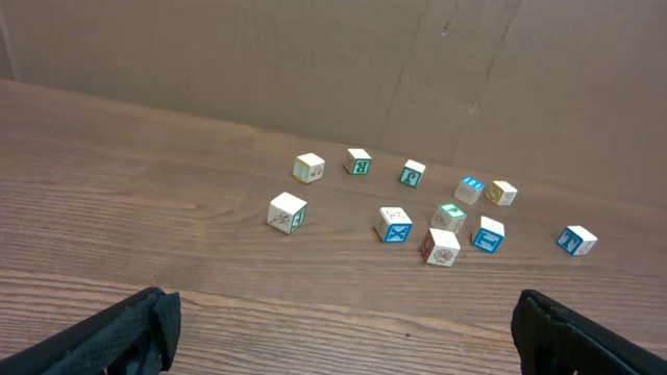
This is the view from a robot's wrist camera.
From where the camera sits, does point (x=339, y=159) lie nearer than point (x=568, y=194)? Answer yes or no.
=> yes
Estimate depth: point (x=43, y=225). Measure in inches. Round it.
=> 12
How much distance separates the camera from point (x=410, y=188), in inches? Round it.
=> 21
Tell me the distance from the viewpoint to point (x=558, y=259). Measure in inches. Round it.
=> 18
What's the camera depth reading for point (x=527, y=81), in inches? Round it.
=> 23
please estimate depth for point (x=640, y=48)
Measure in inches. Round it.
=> 22
